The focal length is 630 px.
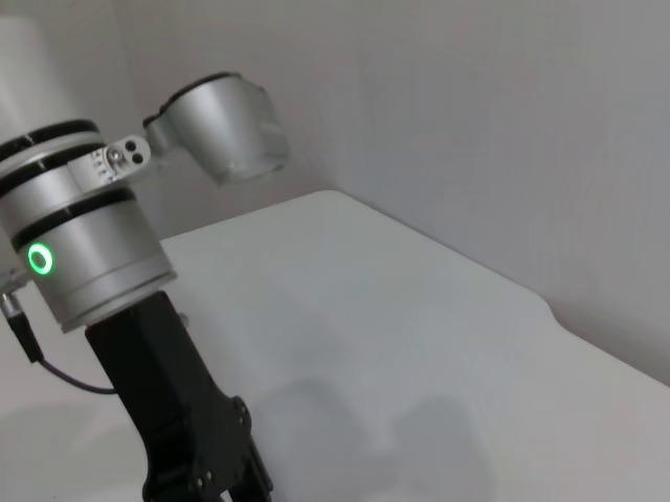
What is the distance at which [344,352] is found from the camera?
1.871 ft

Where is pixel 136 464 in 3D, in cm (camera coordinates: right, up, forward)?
(-15.8, -16.4, 49.2)

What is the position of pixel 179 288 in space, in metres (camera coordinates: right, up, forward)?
(-0.178, -0.039, 0.697)

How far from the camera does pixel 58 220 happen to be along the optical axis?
295 millimetres

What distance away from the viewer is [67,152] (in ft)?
0.982

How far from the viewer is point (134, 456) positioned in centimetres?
50.0

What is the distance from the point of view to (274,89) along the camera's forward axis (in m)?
0.890

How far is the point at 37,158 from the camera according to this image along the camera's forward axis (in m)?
0.293

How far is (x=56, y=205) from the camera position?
0.295 metres

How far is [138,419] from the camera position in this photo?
0.324 metres

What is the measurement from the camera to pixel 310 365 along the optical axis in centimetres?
56.1

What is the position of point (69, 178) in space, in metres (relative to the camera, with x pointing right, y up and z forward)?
(-0.127, 0.035, 0.298)
